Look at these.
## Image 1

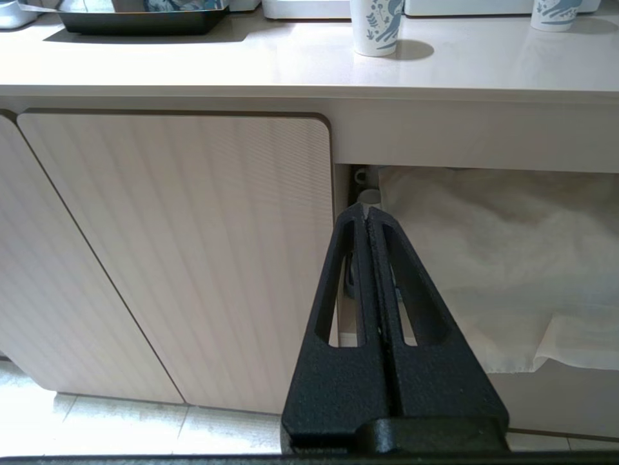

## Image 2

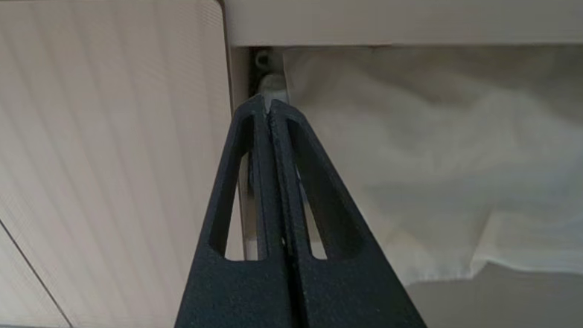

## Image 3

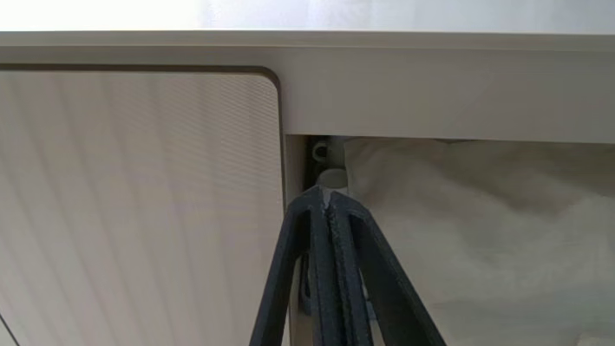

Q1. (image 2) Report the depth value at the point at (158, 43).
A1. roughly 20.0 inches

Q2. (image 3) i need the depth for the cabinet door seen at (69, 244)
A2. roughly 25.5 inches

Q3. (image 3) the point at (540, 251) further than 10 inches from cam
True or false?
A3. true

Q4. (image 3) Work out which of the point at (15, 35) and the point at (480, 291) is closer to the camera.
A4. the point at (15, 35)

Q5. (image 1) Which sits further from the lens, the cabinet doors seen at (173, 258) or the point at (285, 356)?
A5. the point at (285, 356)

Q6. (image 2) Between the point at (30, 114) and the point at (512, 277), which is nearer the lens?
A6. the point at (30, 114)

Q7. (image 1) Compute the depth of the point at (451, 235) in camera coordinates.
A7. roughly 29.7 inches

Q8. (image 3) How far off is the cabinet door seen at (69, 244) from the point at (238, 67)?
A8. roughly 12.4 inches

